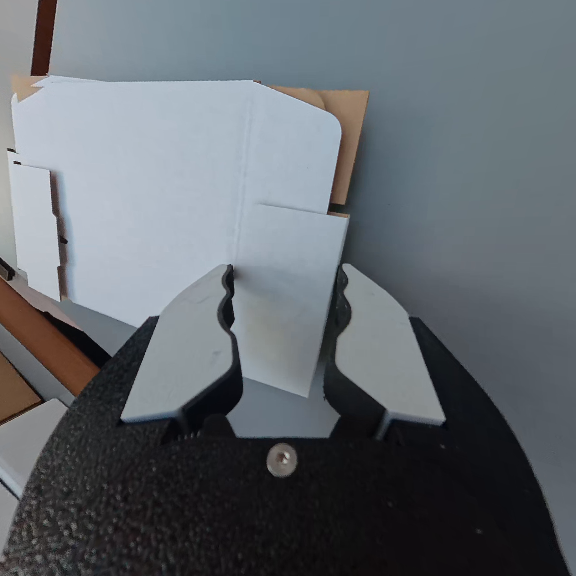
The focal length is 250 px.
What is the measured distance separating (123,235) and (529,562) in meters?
0.209

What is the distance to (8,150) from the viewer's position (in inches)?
7.57

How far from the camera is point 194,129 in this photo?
0.430 feet

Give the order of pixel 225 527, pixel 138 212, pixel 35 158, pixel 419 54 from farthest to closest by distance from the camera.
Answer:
pixel 35 158 > pixel 138 212 > pixel 419 54 > pixel 225 527

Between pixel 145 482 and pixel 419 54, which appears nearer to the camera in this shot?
pixel 145 482

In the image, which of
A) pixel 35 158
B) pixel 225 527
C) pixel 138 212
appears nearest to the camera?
pixel 225 527

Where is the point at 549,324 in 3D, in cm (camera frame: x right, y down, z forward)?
(12.0, 1.7, 11.8)

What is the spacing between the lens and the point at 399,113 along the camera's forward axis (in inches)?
4.79

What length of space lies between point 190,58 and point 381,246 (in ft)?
0.528

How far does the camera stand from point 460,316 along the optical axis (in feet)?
0.425

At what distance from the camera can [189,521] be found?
0.041 metres

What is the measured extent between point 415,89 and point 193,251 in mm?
139

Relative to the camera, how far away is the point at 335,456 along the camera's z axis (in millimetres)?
50

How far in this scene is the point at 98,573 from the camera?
0.036m

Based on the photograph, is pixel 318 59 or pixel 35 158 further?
pixel 35 158

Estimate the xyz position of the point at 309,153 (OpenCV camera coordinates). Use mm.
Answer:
(10, -62, 115)

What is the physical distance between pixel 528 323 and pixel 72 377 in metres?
0.335

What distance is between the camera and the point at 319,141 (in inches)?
4.45

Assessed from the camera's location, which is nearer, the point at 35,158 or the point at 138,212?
the point at 138,212

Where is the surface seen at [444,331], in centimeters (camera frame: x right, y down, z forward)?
(8.2, 2.3, 13.3)

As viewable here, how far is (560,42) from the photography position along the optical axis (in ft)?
0.326

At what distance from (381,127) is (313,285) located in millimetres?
85

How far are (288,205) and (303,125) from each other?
0.115 ft
